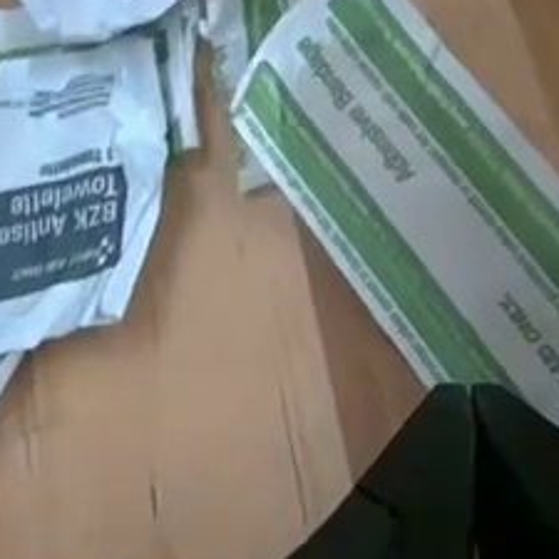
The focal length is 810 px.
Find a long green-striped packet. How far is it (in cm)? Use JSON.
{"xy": [460, 202], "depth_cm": 12.4}
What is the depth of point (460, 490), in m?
0.073
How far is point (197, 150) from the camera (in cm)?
14.3
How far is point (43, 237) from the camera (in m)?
0.141
